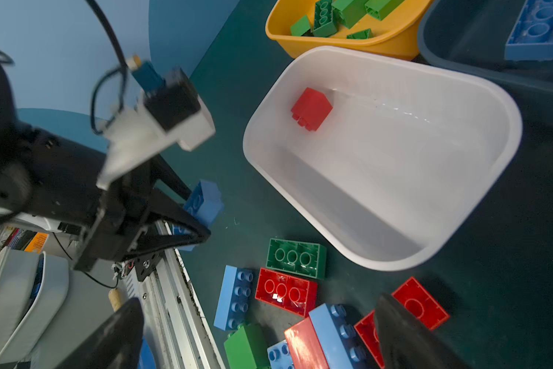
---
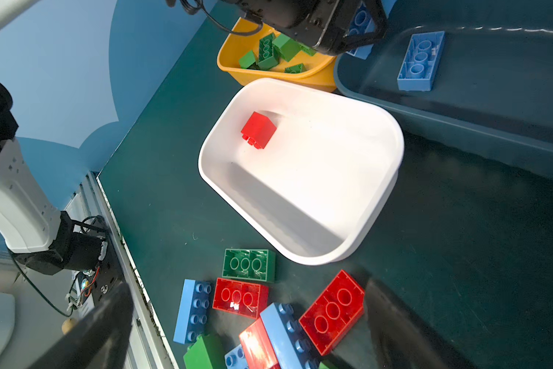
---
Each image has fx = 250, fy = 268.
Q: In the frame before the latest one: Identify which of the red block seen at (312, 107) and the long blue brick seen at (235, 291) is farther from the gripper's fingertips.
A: red block
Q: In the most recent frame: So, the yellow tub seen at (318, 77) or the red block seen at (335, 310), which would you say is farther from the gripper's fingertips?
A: yellow tub
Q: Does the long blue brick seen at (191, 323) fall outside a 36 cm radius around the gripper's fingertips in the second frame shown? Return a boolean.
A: false
